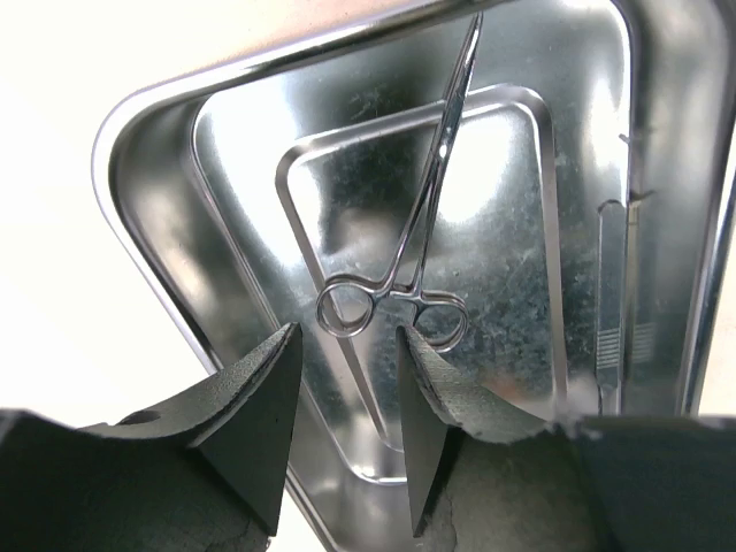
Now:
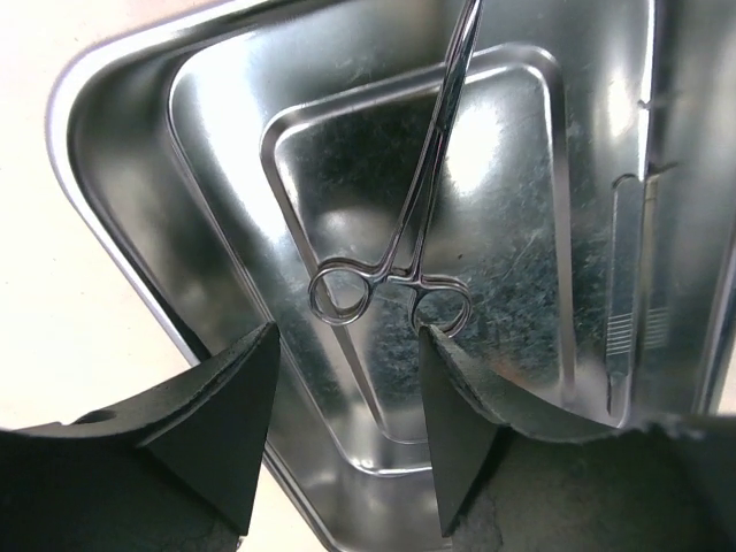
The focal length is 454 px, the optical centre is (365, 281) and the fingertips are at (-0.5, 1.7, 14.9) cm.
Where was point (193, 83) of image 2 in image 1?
[211, 118]
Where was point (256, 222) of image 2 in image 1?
[267, 240]
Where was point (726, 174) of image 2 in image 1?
[697, 202]
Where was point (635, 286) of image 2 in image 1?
[621, 304]
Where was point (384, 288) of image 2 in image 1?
[387, 302]
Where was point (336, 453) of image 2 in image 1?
[339, 461]
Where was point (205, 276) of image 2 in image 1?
[222, 290]
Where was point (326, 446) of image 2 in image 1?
[329, 454]
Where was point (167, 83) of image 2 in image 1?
[191, 120]
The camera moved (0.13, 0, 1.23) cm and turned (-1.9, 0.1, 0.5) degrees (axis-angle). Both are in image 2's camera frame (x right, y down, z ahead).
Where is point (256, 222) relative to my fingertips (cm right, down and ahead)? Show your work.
Same point in image 1: (267, 240)
Lens distortion: small, but the parallax is too slight for a reliable depth
Depth: about 15.7 cm
Right of the camera = (x - centre x) * depth / focal length = (256 - 365) * 15.7 / 454 = -3.8 cm
Down from the camera = (y - centre y) * depth / focal length = (222 - 281) * 15.7 / 454 = -2.0 cm
From the fingertips = (right, down, depth) - fingertips = (-3.8, -2.0, 15.7) - (-0.5, 1.7, 14.9) = (-3.3, -3.7, 0.8) cm
If I closed now, would that point be between the fingertips? no
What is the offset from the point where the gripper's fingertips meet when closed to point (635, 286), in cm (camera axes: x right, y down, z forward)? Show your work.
Same point in image 1: (621, 304)
Lens distortion: small
With the camera's turn undone = (621, 304) rotated by (1.9, -0.1, -0.5) degrees = (620, 287)
Shift in x = 620 - 635 = -15 px
Pixels from centre = 620 - 365 = 255 px
Depth = (focal length * move right - pixels from centre * move ahead) / shift = (454 * 0.13 - 255 * 1.23) / (-15) = (59.02 - 313.65) / (-15) = -254.63 / (-15) = 17.0 cm
Right of the camera = (x - centre x) * depth / focal length = (635 - 365) * 17.0 / 454 = 10.1 cm
Down from the camera = (y - centre y) * depth / focal length = (286 - 281) * 17.0 / 454 = 0.2 cm
From the fingertips = (right, down, depth) - fingertips = (10.1, 0.2, 17.0) - (-0.5, 1.7, 14.9) = (10.6, -1.5, 2.1) cm
If I closed now, would that point be between the fingertips? no
